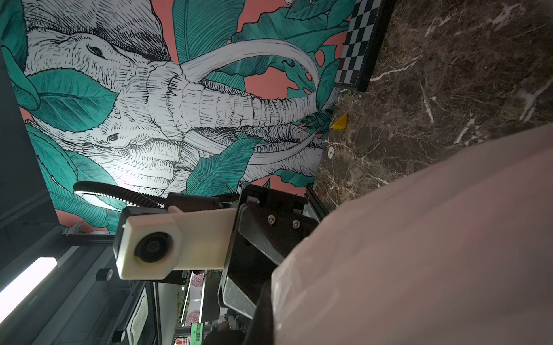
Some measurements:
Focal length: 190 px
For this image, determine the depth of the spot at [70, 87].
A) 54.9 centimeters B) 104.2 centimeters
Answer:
A
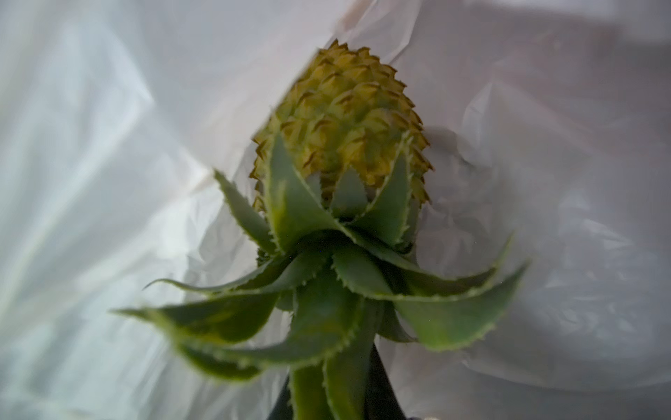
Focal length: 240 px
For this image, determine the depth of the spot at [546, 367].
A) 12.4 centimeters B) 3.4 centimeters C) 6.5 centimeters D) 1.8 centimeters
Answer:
A
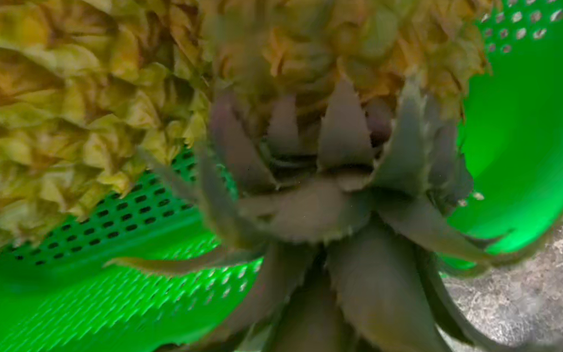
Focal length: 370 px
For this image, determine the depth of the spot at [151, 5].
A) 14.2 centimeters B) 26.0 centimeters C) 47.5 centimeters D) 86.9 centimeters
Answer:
A
